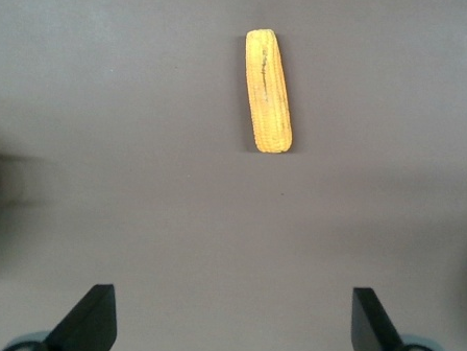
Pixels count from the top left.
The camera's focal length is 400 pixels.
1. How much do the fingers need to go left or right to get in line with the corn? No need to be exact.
right 18 millimeters
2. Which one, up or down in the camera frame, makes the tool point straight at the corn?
up
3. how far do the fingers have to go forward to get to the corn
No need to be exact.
344 millimeters
